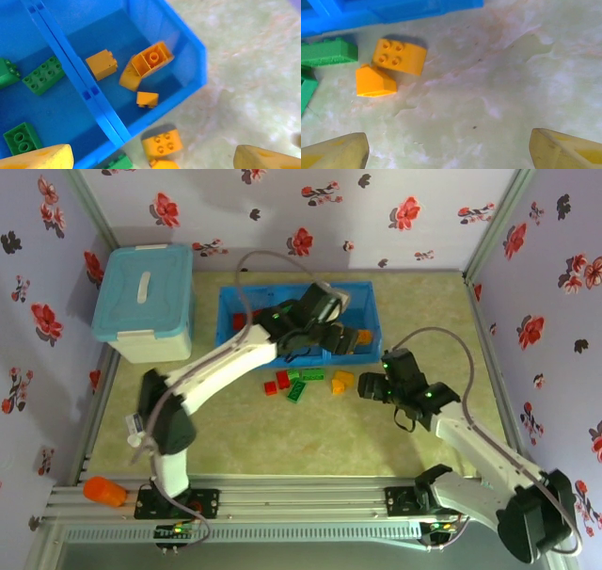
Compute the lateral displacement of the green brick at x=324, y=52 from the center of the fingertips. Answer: 0.139m left
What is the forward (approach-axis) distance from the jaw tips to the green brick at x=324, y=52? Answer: around 0.134m
